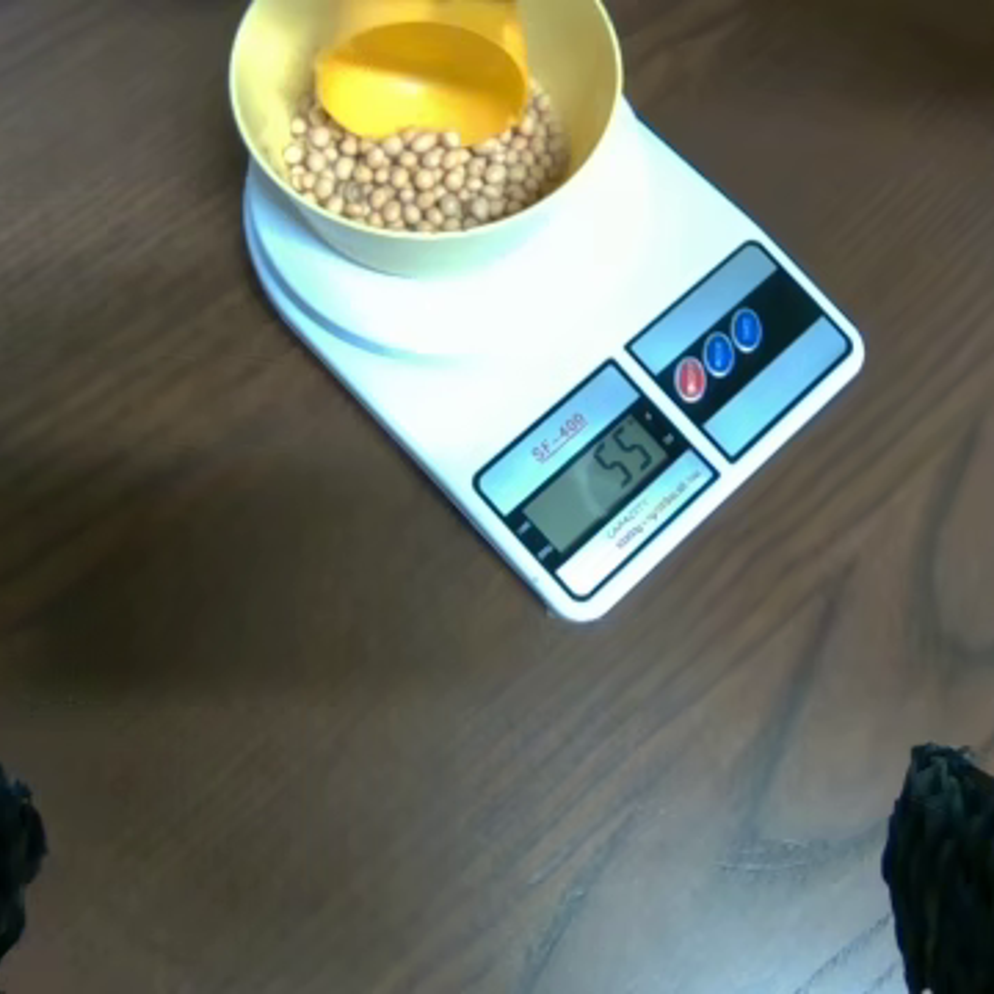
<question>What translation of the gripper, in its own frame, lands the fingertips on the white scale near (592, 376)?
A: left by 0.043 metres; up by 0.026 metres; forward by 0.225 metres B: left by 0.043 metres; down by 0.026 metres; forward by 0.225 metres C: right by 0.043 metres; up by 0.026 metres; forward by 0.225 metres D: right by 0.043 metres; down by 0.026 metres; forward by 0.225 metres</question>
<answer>D</answer>
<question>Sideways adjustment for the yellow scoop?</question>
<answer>Left by 0.016 metres</answer>
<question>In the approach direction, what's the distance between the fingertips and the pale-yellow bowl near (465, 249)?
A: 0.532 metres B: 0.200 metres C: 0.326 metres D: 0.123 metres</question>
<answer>B</answer>
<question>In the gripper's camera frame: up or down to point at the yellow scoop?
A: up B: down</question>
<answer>A</answer>
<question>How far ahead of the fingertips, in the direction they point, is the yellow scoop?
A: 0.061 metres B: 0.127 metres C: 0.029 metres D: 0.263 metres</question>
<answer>D</answer>
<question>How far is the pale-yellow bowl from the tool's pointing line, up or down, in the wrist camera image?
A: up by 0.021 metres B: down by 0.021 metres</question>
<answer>A</answer>
